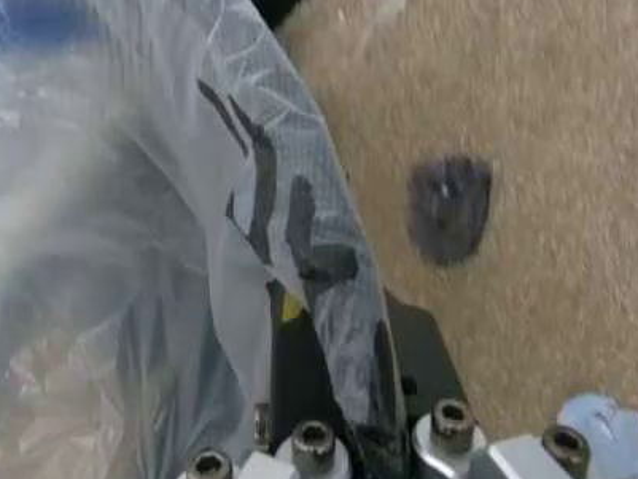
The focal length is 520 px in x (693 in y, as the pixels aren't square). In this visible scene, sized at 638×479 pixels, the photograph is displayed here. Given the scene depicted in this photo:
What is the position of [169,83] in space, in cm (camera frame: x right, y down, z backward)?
(-3.8, -2.9, -13.1)

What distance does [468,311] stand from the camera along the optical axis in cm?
35.0

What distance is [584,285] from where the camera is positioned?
321 millimetres

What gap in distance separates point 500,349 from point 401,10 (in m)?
0.208

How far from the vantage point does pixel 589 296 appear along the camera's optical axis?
319 millimetres

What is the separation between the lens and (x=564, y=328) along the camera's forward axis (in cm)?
32.2

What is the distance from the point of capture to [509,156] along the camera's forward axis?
1.171 feet

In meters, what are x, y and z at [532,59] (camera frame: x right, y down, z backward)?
(0.142, -0.089, -0.363)

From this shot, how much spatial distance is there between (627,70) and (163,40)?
1.019 feet

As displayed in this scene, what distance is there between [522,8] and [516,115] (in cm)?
5.8

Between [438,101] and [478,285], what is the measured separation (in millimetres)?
107

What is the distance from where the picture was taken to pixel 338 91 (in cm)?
43.0

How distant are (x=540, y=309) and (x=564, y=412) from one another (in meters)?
0.049

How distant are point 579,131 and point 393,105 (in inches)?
5.04

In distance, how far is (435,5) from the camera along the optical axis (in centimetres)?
40.4

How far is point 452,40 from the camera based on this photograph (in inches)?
15.41

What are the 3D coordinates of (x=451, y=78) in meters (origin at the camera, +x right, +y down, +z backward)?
(0.094, -0.086, -0.387)

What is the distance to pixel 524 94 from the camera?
1.182 ft
